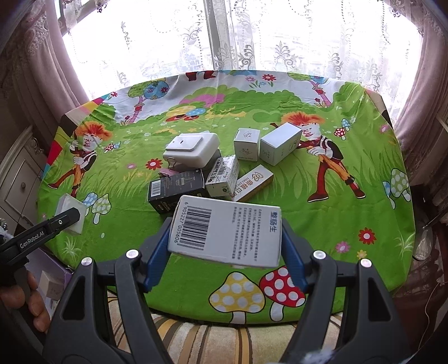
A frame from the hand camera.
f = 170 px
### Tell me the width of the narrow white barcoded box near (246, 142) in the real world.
Just about 4.2 cm.

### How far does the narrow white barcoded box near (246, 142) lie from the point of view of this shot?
That's 27.5 cm.

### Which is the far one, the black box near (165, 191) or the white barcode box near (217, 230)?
The black box is the farther one.

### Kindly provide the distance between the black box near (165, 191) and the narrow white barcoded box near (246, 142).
Roughly 14.7 cm.

